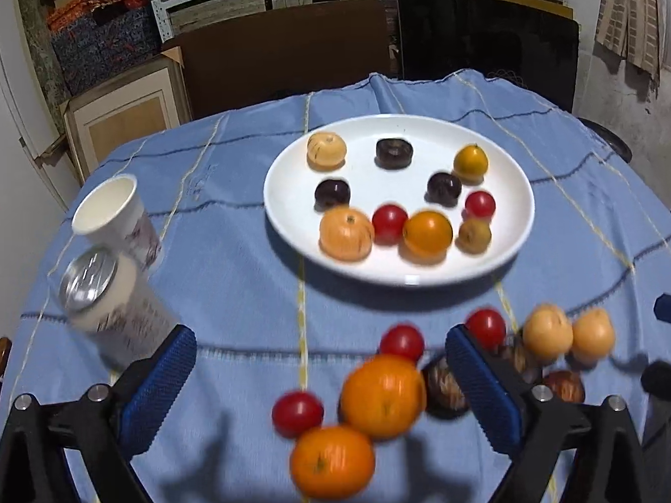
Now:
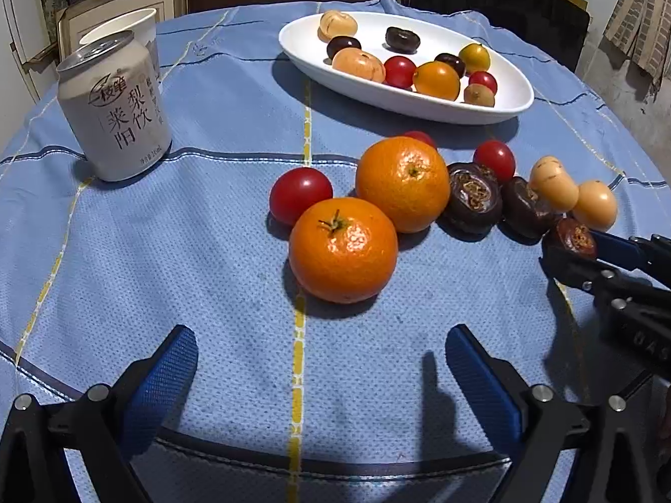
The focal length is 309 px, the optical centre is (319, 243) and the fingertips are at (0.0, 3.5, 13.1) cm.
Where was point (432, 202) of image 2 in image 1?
[406, 424]
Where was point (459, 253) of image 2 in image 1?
[439, 438]
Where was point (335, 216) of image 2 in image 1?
[318, 459]
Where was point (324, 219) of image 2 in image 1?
[312, 460]
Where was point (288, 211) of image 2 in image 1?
[287, 429]
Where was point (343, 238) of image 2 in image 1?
[326, 473]
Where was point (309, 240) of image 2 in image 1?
[302, 473]
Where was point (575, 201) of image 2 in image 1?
[569, 345]
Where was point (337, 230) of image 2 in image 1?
[321, 468]
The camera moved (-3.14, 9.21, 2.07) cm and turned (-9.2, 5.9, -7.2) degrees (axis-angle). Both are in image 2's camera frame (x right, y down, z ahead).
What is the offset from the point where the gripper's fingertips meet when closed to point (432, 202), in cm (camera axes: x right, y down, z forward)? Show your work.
In image 1: (406, 424)
Lens distortion: too large to triangulate
Estimated depth ≈ 13.2 cm
Right of the camera ≈ 5.1 cm
Down from the camera ≈ -1.8 cm
Offset = (right, down, depth) - fingertips = (5.1, -1.8, 13.2) - (0.0, 3.5, 13.1) = (5.1, -5.3, 0.1) cm
Is that point where the fingertips would close? no
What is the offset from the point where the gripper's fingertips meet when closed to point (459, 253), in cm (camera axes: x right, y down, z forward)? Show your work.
In image 1: (439, 438)
Lens distortion: too large to triangulate
Estimated depth ≈ 15.3 cm
Right of the camera ≈ 7.4 cm
Down from the camera ≈ 0.5 cm
Offset = (right, down, depth) - fingertips = (7.4, 0.5, 15.3) - (0.0, 3.5, 13.1) = (7.4, -3.0, 2.2) cm
Is that point where the fingertips would close? no
